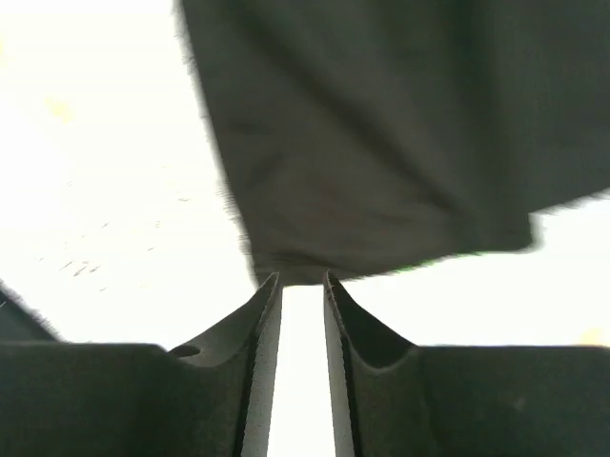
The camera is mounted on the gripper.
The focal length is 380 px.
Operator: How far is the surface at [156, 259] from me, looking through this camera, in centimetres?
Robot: 24.6 centimetres
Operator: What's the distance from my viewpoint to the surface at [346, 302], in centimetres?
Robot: 10.9 centimetres
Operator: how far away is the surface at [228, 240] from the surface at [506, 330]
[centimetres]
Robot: 21.6 centimetres
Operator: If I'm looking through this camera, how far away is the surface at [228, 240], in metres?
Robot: 0.241 metres
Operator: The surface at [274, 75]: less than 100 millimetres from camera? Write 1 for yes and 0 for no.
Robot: 0
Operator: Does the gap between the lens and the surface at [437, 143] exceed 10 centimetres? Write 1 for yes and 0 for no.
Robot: 1
